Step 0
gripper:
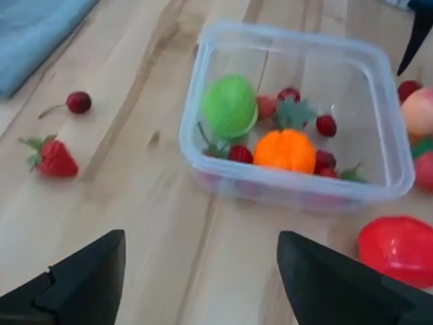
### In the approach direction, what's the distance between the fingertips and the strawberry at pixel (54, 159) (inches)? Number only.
7.0

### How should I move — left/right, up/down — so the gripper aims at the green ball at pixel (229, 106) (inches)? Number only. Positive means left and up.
-1.5, 0.9

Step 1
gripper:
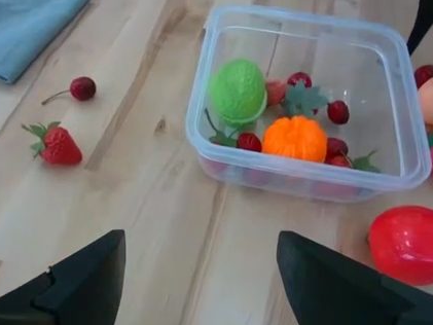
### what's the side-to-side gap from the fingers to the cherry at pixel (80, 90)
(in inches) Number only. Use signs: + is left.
3.9

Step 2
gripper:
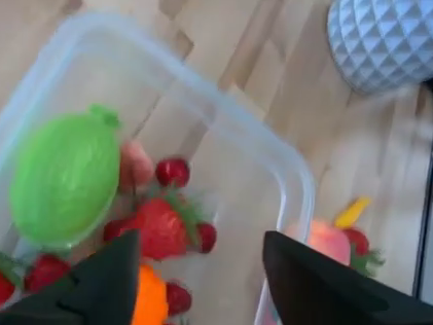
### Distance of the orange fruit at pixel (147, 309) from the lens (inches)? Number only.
6.7

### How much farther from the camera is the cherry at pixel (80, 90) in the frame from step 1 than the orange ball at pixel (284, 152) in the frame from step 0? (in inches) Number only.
1.8

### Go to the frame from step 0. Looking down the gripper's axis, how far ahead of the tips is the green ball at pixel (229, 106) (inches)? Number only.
7.9

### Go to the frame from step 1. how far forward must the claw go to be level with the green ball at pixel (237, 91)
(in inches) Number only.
7.7

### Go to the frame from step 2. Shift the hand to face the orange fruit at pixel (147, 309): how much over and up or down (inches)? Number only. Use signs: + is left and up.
0.9, -2.4

